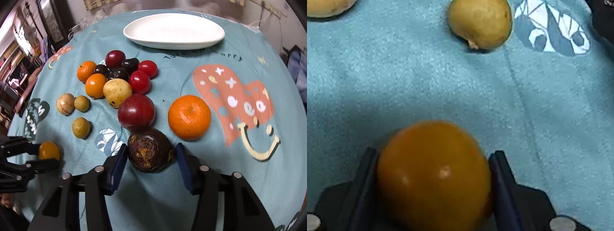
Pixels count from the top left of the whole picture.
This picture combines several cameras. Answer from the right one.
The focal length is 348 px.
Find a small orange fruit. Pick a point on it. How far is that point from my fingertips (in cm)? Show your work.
Where the fingertips would meet: pixel (432, 161), depth ≈ 13.1 cm
Small orange fruit: pixel (433, 179), depth ≈ 9.4 cm
Ahead = object depth − fingertip depth = 9.4 − 13.1 = -3.7 cm
Right of the fingertips ≈ 0.0 cm
Down from the fingertips ≈ -0.5 cm
Straight-line distance = √(ahead² + right² + down²) = √((-3.7)² + 0.0² + (-0.5)²) = 3.7 cm
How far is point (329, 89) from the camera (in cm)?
13.0
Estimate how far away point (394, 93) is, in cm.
13.8
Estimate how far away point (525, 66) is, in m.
0.164
